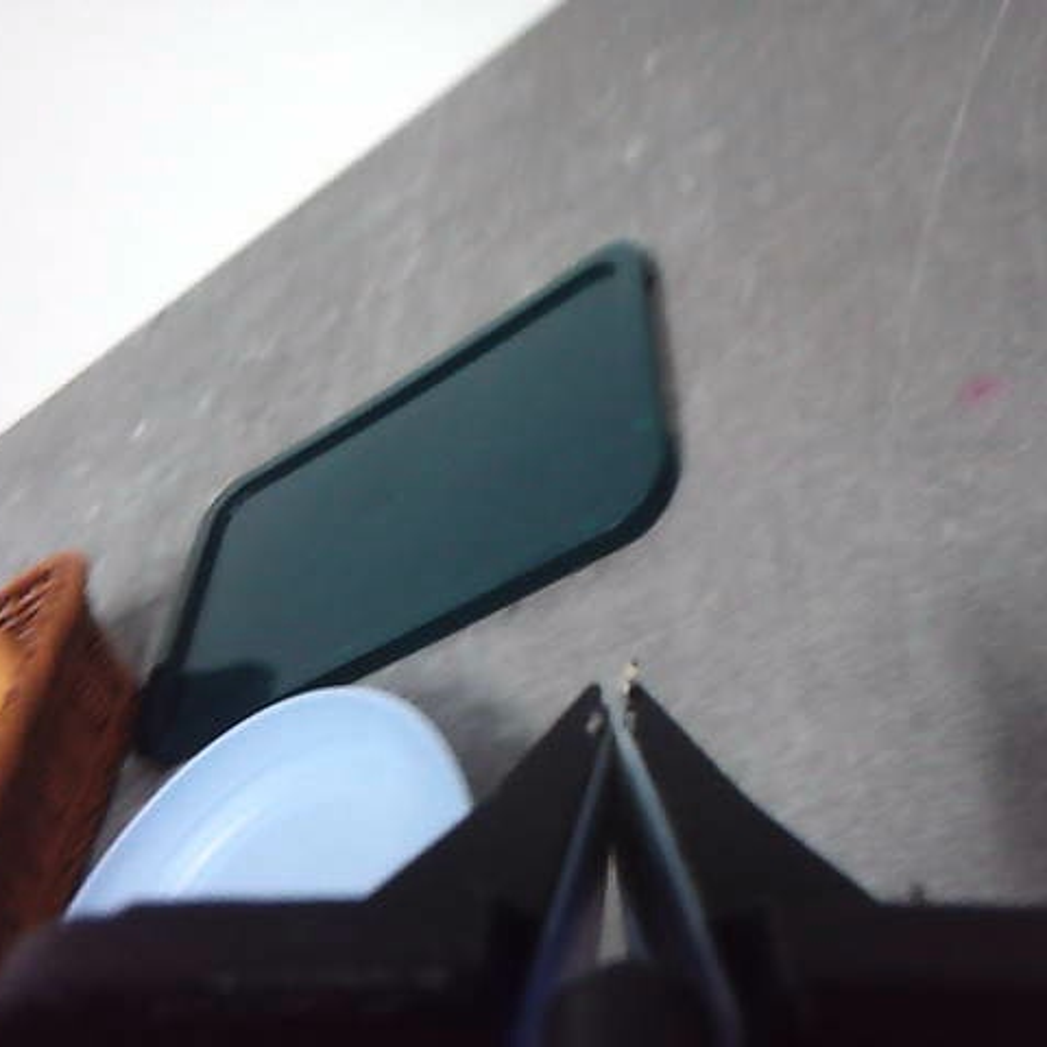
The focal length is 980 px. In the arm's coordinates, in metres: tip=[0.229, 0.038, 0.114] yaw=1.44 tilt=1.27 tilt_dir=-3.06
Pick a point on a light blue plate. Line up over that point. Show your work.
Light blue plate: at (326, 790)
Going straight down, the gripper lands at: (929, 1037)
Offset right in the image ≈ -0.173 m
Offset up in the image ≈ 0.105 m
Image right, in the arm's axes = (cos(yaw), sin(yaw)) = (cos(1.44), sin(1.44)) = (0.130, 0.991)
Image up, in the arm's axes = (-sin(yaw), cos(yaw)) = (-0.991, 0.130)
Move = offset right * image right + offset up * image up = -0.173 * (0.130, 0.991) + 0.105 * (-0.991, 0.130) = (-0.127, -0.158) m
Target = tip + move = (0.229, 0.038) + (-0.127, -0.158) = (0.102, -0.120) m
Distance to move = sqrt((-0.127)^2 + (-0.158)^2) = 0.203 m
Lined up to begin with (within 0.02 m)? 0.203 >= 0.02, so no
